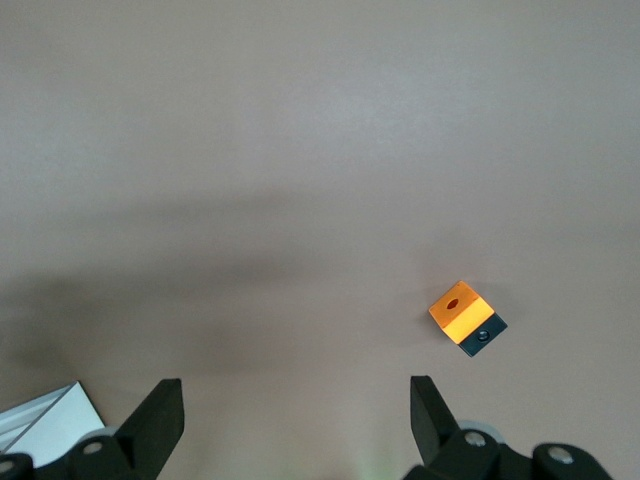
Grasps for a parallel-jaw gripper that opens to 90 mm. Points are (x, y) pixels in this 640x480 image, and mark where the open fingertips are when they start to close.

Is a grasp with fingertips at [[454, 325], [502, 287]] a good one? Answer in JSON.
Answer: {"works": false, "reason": "finger_hits_object"}

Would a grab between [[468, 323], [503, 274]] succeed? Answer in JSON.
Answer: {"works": false, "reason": "finger_hits_object"}

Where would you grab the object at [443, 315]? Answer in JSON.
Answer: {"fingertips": [[444, 337], [491, 300]]}

